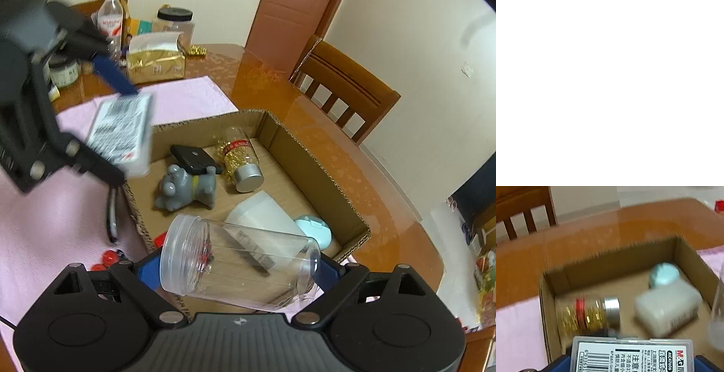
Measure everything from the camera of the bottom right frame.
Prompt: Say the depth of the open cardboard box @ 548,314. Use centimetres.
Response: 29.7 centimetres.

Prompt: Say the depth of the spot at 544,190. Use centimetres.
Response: 71.0 centimetres.

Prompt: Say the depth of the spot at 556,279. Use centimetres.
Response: 35.5 centimetres.

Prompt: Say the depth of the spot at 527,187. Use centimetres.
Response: 69.0 centimetres.

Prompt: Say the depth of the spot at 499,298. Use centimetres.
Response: 41.1 centimetres.

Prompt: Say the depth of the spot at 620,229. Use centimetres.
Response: 52.5 centimetres.

